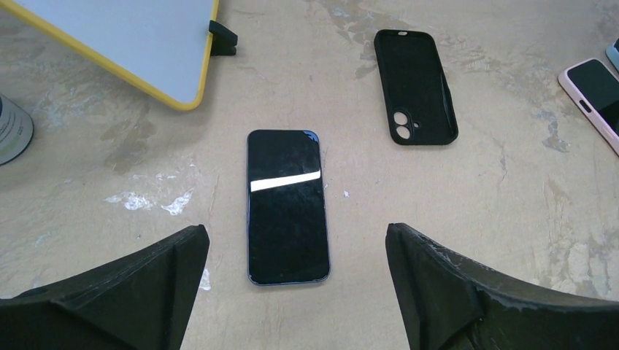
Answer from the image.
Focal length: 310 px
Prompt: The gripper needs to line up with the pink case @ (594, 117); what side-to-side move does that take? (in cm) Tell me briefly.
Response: Best guess: 35.3 cm to the right.

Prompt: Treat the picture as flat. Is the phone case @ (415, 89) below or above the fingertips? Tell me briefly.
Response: The phone case @ (415, 89) appears above the fingertips in the picture.

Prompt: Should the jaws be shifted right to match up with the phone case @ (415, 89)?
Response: yep

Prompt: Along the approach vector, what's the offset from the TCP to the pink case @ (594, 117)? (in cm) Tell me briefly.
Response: Still 23.1 cm.

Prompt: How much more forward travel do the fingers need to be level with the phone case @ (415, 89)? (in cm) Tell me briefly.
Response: 23.6 cm ahead.

